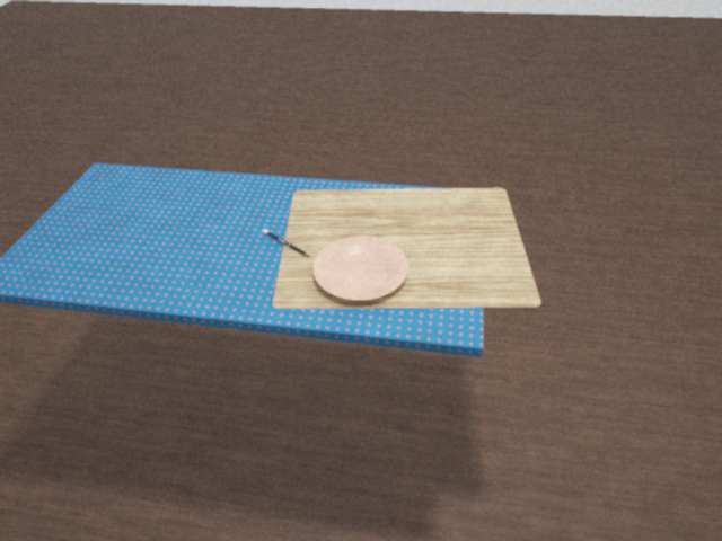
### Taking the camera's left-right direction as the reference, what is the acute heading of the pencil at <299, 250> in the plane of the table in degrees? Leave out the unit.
40

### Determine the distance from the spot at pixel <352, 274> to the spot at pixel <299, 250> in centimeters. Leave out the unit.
14.0

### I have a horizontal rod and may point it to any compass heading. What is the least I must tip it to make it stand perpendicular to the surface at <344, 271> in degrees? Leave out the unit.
90

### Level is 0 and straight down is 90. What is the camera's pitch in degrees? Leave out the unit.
43

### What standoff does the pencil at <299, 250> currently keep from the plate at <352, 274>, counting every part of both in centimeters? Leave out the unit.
2.7

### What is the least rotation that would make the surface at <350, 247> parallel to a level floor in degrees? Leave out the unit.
23

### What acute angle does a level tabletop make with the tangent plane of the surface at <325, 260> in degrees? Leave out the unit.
23

